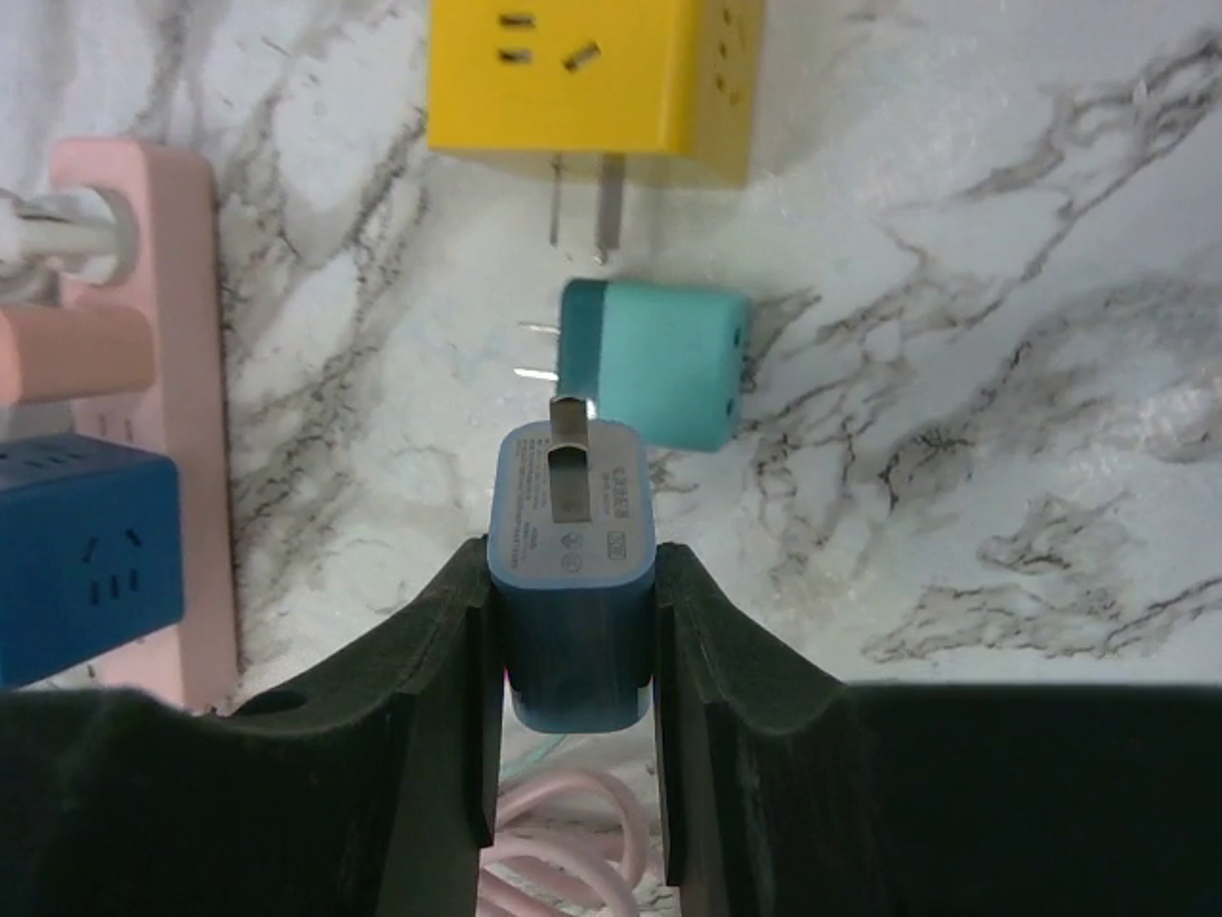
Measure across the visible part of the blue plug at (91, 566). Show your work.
True size ≈ 7.0 cm
Edge pixels: (91, 440), (91, 656)
Size in the image = 656 - 440 = 216 px
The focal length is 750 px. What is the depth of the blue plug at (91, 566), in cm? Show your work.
Depth = focal length * true size / size in the image = 750 * 7.0 / 216 = 24.3 cm
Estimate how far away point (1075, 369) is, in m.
0.177
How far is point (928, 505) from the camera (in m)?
0.195
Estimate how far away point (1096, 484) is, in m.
0.180
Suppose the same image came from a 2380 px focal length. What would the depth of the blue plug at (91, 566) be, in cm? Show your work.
Depth = focal length * true size / size in the image = 2380 * 7.0 / 216 = 77.1 cm
